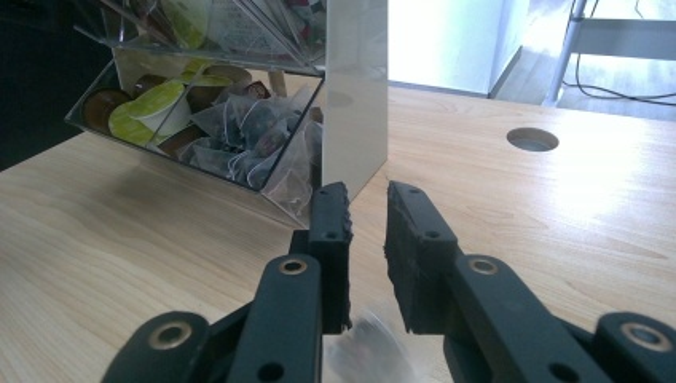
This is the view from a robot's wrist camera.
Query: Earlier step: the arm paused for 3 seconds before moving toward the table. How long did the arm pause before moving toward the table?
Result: The arm paused for 3 seconds.
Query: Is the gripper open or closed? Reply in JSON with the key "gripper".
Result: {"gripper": "open"}
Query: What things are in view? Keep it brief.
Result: Black gripper, wooden table, clear-fronted organizer, small bags, cables.
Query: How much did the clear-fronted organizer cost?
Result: Can't tell from the photo.
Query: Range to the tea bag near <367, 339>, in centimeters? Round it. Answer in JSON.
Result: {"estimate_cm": 21}
